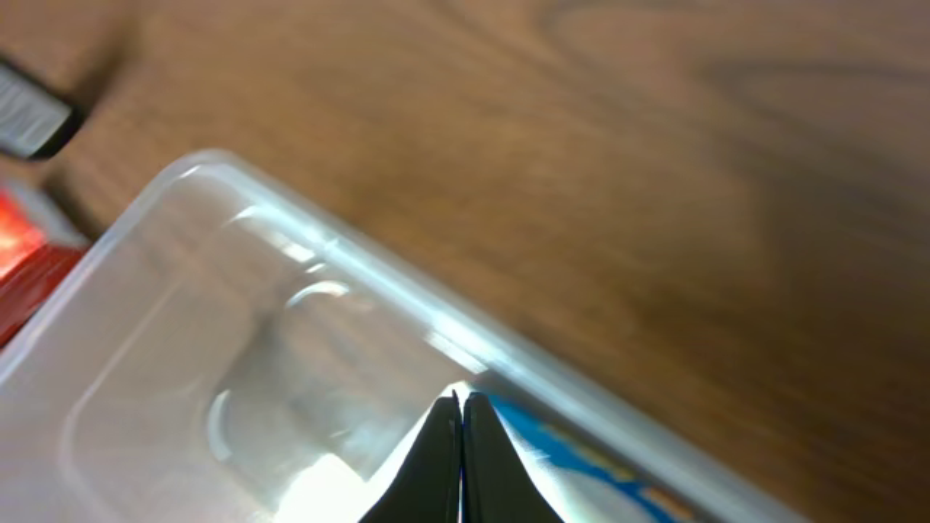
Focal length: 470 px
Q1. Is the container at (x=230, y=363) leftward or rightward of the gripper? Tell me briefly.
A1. The container at (x=230, y=363)? left.

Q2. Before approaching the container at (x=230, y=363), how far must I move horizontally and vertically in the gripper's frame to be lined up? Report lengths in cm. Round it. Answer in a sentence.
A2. The gripper should go 12 cm to the left and 8 cm down.

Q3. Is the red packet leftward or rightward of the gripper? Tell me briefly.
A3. The red packet? left.

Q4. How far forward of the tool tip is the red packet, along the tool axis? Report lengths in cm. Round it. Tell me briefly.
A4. 15 cm more.

